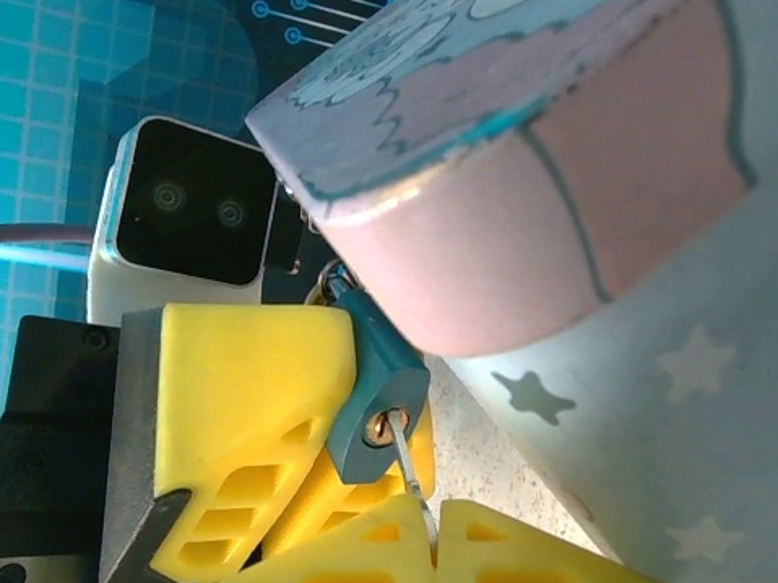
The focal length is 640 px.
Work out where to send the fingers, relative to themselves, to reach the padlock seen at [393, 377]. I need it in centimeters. 0.6 cm left; 1.7 cm up; 1.5 cm forward
